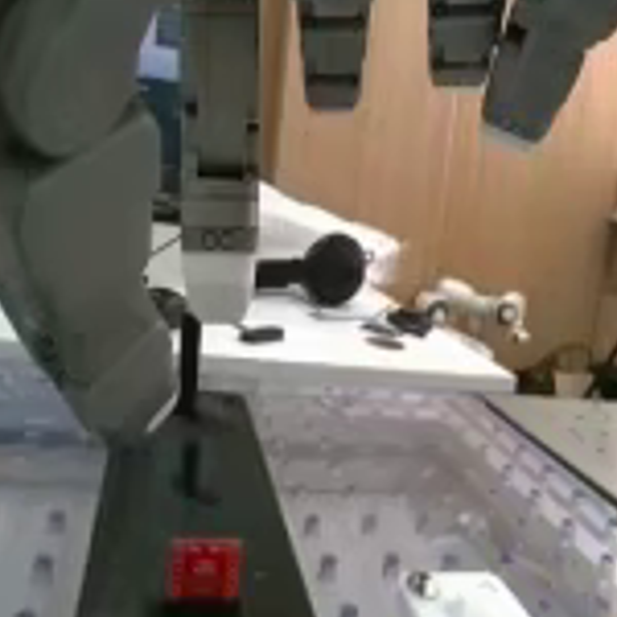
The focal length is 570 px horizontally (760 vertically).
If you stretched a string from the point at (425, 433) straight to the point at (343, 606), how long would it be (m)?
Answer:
It's about 0.164 m.
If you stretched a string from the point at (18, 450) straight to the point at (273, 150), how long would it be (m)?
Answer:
It's about 2.370 m.
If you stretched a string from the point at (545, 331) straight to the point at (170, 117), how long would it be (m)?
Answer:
It's about 2.626 m.
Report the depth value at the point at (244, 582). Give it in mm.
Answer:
Approximately 179 mm.
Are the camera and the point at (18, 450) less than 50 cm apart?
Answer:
Yes
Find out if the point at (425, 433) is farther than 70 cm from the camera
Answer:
No
